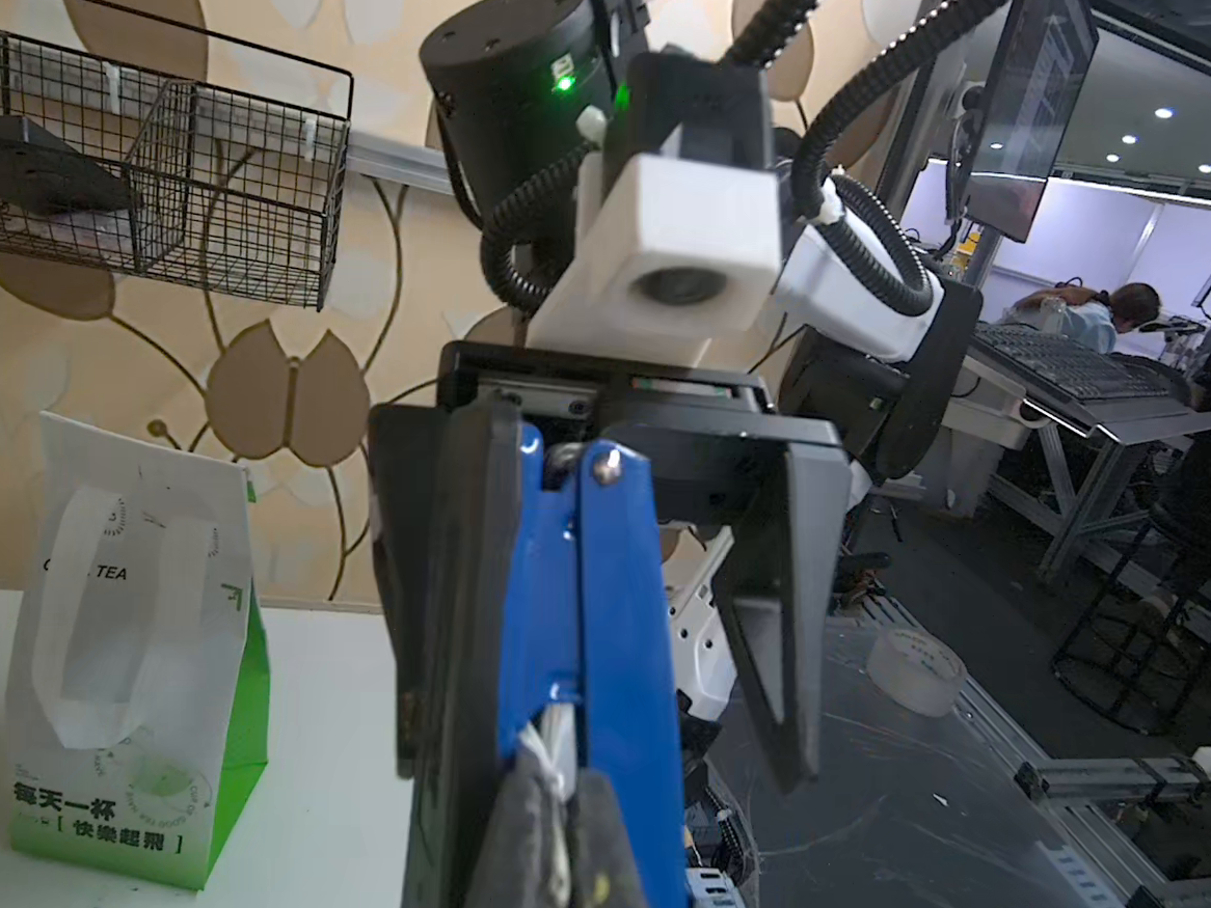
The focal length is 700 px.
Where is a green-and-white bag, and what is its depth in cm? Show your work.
Location: (140, 654)
Endpoints: (118, 870), (170, 449)
Size in pixels = √((170 - 118)² + (870 - 449)²) = 424 px
Real size ≈ 25.3 cm
Depth = focal length × real size / size in pixels = 700 × 25.3 / 424 = 41.8 cm
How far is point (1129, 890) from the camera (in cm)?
62.1
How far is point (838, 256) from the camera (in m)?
0.363
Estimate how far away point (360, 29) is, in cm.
57.1
